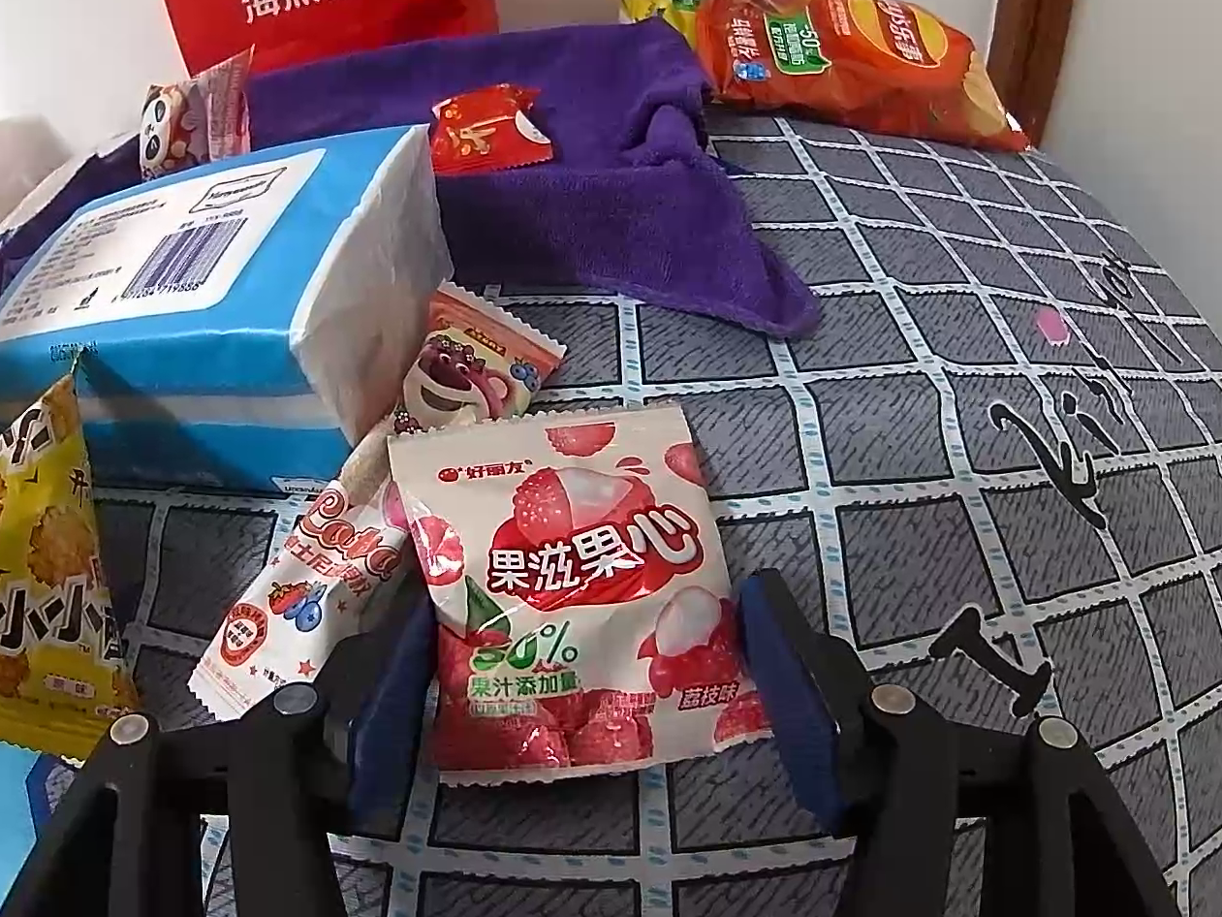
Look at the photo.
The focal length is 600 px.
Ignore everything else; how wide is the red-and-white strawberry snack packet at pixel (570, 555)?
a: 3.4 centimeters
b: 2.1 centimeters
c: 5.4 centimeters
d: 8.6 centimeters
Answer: c
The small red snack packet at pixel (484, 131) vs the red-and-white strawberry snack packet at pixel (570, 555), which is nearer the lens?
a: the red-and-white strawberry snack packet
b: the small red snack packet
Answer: a
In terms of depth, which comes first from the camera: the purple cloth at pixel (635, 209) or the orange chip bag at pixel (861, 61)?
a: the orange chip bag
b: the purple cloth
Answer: b
